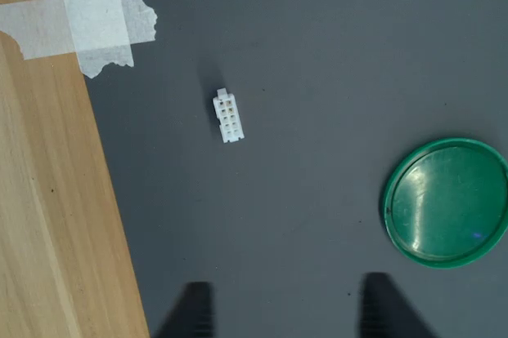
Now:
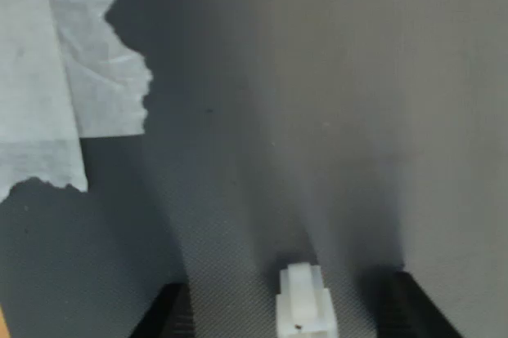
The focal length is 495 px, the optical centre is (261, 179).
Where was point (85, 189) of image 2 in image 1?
[133, 65]
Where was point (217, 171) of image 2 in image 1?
[185, 54]
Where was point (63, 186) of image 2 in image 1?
[123, 65]
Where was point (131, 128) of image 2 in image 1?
[150, 38]
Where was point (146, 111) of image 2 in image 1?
[155, 31]
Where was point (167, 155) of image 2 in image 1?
[165, 49]
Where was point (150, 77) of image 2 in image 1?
[157, 17]
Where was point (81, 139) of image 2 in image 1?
[131, 44]
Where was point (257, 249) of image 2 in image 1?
[204, 88]
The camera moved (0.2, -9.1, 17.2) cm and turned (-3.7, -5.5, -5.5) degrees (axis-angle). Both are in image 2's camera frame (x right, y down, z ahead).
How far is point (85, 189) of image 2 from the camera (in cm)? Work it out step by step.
Same point in image 1: (133, 65)
Lens distortion: small
Without the rotation = (133, 65) rotated by (3.7, 5.5, 5.5) degrees = (194, 24)
Shift in y = 24 - 189 = -165 px
Pixels from centre = 24 - 179 = -155 px
Depth = (focal length * move down - pixels from centre * move ahead) / shift = (495 * (-9.1) - (-155) * 17.2) / (-165) = (-4504.5 - (-2666)) / (-165) = -1838.5 / (-165) = 11.1 cm
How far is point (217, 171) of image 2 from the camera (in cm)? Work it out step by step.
Same point in image 1: (185, 54)
Lens distortion: small
Without the rotation = (185, 54) rotated by (3.7, 5.5, 5.5) degrees = (246, 16)
Shift in y = 16 - 171 = -155 px
Pixels from centre = 16 - 179 = -163 px
Depth = (focal length * move down - pixels from centre * move ahead) / shift = (495 * (-9.1) - (-163) * 17.2) / (-155) = (-4504.5 - (-2803.6)) / (-155) = -1700.9 / (-155) = 11.0 cm
